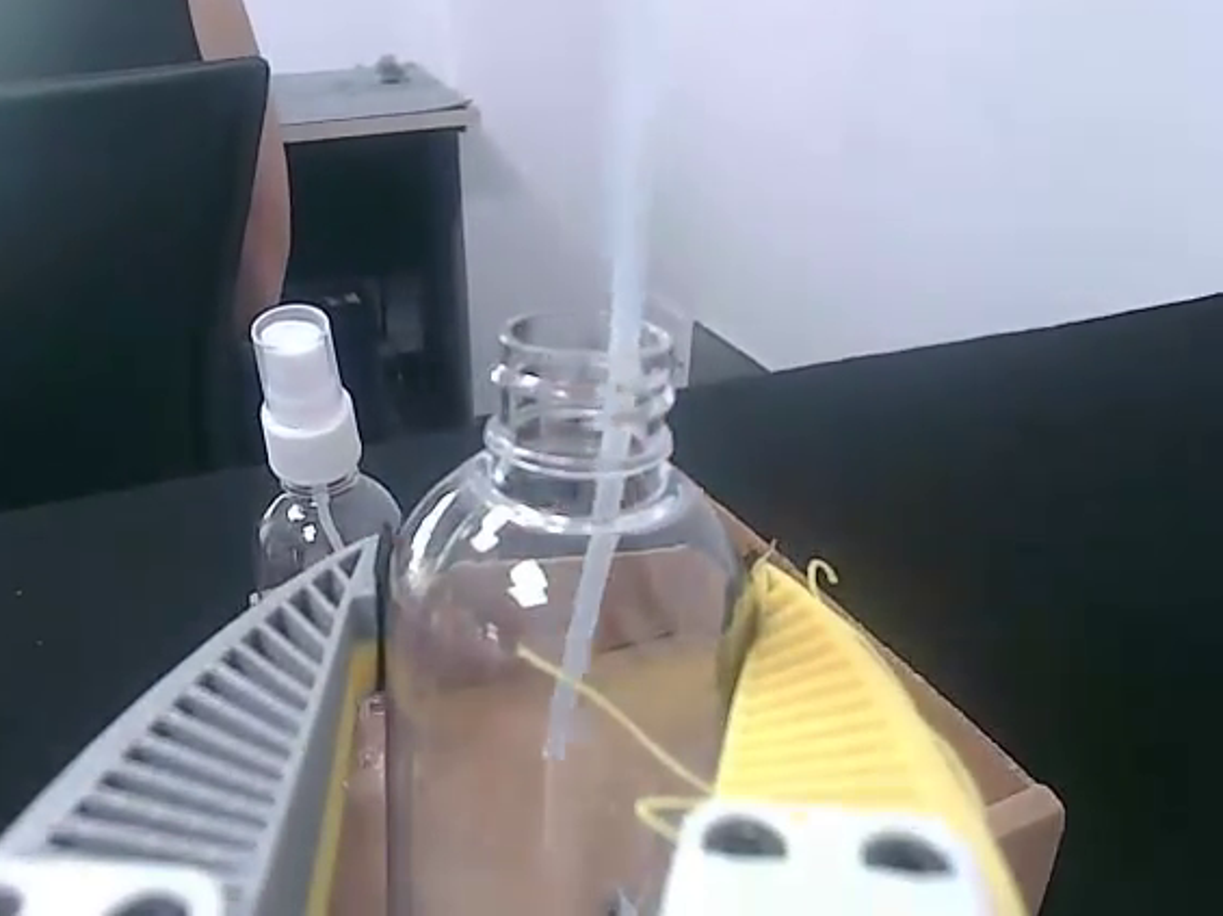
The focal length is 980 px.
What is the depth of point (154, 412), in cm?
68.4
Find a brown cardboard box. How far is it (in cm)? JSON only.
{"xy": [1022, 808], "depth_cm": 21.3}
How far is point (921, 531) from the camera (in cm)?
43.3
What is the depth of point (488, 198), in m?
1.639
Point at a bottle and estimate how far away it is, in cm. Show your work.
Pixel: (509, 823)
Opposite edges: (386, 616), (732, 616)
Span in pixels = 732 - 386 = 346 px
Physical span: about 3.8 cm
Depth = focal length * physical span / span in pixels = 980 * 3.8 / 346 = 10.8 cm
